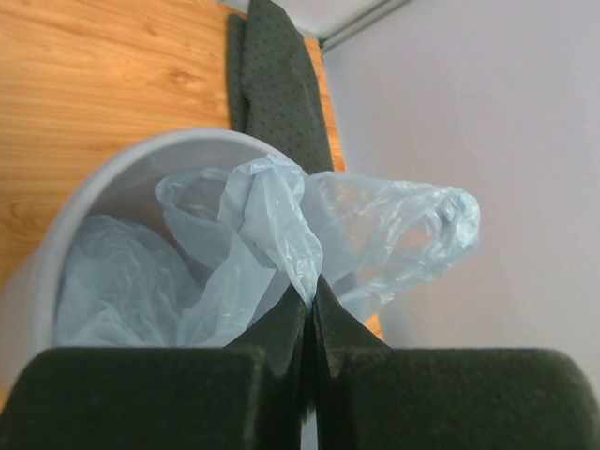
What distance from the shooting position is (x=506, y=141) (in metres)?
0.687

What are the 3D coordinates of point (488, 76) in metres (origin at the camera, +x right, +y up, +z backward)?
(0.332, 0.261, -0.698)

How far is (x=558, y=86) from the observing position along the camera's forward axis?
63.0cm

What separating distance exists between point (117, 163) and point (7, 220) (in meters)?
0.271

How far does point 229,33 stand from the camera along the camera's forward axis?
668mm

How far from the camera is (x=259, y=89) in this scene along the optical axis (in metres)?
0.656

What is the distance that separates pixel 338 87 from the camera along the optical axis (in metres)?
0.908

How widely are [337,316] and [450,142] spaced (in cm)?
72.8

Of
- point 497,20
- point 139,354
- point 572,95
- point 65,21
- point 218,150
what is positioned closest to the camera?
point 139,354

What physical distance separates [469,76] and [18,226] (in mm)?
718

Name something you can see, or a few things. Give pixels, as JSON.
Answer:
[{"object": "pale blue-grey trash bag", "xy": [278, 225]}]

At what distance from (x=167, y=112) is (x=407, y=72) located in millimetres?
485

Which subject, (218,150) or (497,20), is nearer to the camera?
(218,150)

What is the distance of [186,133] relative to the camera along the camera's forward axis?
0.253 metres

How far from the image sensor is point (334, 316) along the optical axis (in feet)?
0.331

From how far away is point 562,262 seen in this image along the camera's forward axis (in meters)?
0.642

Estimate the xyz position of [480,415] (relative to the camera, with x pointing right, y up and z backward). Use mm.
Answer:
(14, -15, -31)

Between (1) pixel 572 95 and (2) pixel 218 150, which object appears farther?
(1) pixel 572 95
